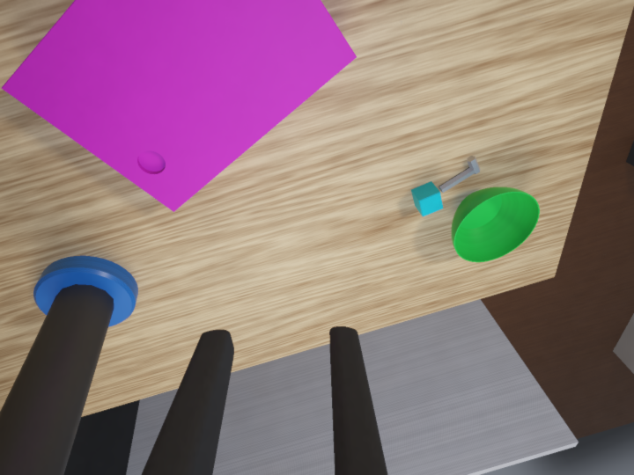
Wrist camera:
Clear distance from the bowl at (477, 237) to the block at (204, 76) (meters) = 0.19 metres
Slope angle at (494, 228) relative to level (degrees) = 53°
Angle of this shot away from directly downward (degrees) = 40°
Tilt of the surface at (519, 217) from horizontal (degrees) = 62°
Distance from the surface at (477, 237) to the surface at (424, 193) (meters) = 0.10 metres
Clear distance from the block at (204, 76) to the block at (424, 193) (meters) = 0.16 metres
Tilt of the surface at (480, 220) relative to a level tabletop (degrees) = 0°
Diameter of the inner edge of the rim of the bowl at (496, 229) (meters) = 0.09 metres
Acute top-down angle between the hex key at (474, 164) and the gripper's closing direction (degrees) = 32°
